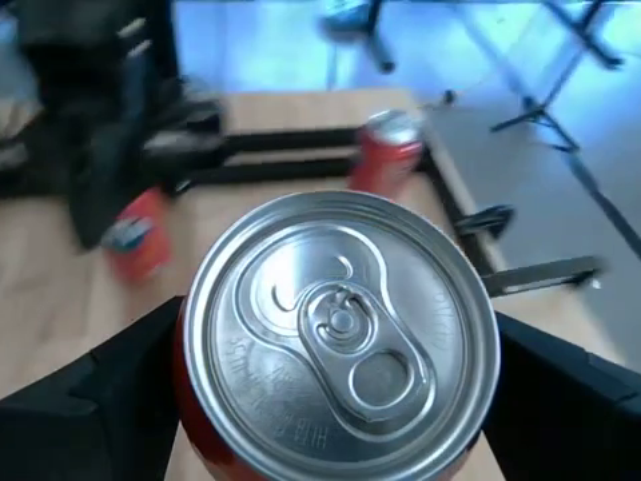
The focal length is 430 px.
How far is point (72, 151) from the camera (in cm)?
25.8
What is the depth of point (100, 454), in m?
0.061
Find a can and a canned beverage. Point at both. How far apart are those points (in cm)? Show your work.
Can: pixel (391, 131), depth ≈ 42.9 cm
Canned beverage: pixel (338, 349), depth ≈ 7.7 cm
Difference in the image plane ≈ 15.7 cm
Depth difference = 42.9 - 7.7 = 35.2 cm
Straight-line distance = √(difference in the image plane² + depth difference²) = √(15.7² + 35.2²) = 38.5 cm
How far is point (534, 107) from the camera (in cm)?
206.3
